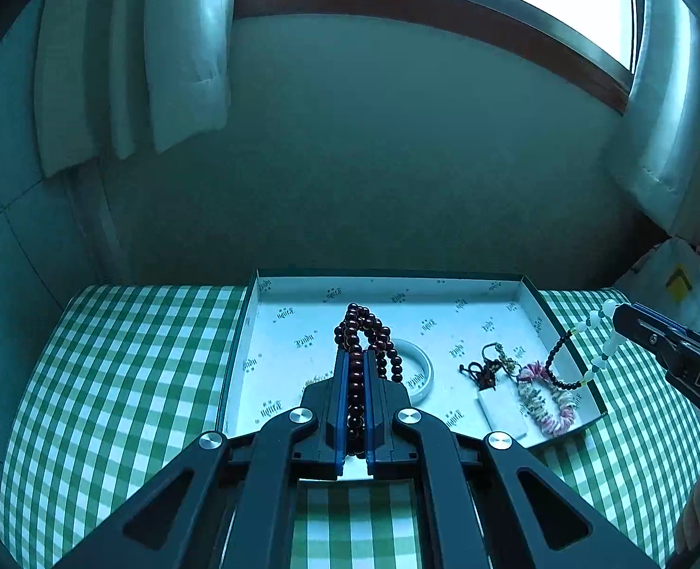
Prompt: Depth-wise, pixel column 366, row 501 or pixel column 158, row 177: which comes first? Reply in plain English.
Response: It looks like pixel column 366, row 501 is nearer.

Prompt: How much larger is the depth of pixel column 237, row 221 than that of pixel column 329, row 81? Reply in plain English.
Response: That's about 6.1 in.

Prompt: Find the depth of pixel column 423, row 397. Reply in plain English.
Response: Around 8.8 in.

Prompt: the depth at pixel column 447, row 83? Reply in plain English.
Response: Depth: 14.6 in.

Prompt: What's the distance between pixel column 447, row 83 and pixel column 427, row 231? Reply in plain English.
Response: Approximately 11.6 in.

